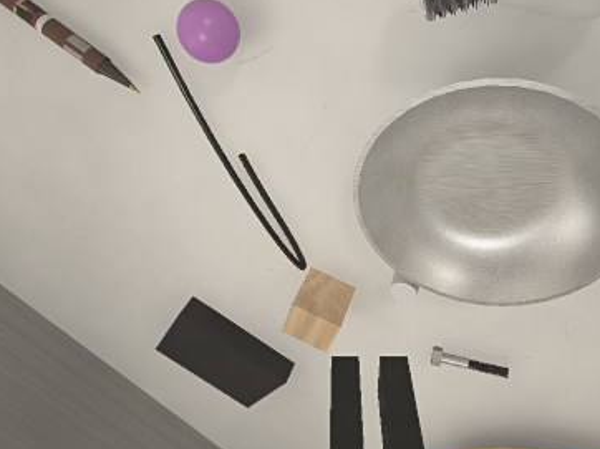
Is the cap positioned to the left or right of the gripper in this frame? Relative to the gripper, the cap is on the right.
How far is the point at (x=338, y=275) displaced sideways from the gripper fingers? Measured left/right from the fingertips, the point at (x=338, y=275) sits 0.4 inches left.
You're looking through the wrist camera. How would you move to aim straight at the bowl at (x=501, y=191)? To face the bowl at (x=501, y=191) head-on, the hand should translate 3.1 inches right and 0.5 inches up.
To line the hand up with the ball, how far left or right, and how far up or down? To face the ball head-on, the hand should translate 2.8 inches left and 3.7 inches up.
